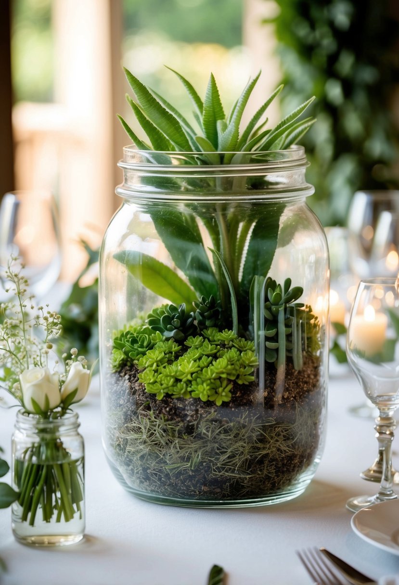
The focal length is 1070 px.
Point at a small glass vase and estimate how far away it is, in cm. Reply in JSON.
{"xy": [48, 479], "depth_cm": 75.1}
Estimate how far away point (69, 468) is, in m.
0.757
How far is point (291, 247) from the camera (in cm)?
85.7
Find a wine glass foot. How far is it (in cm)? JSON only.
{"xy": [366, 502], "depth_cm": 83.1}
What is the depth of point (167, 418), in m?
0.806
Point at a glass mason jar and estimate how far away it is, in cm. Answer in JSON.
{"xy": [213, 330], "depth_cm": 81.2}
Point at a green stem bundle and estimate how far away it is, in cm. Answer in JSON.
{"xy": [49, 482], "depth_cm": 75.1}
